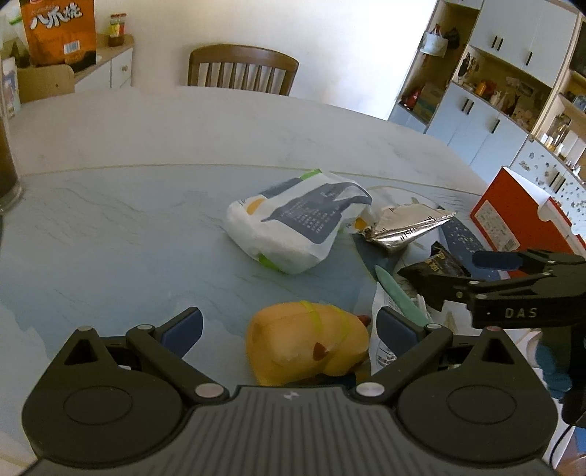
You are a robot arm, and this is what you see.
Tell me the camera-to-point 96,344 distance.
~2.7in
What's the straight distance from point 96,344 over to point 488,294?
~7.7in
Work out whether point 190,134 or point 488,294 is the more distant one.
Point 190,134
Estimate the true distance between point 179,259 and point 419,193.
~14.0in
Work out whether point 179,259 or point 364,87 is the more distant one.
Point 364,87
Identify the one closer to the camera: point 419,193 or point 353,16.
Point 419,193
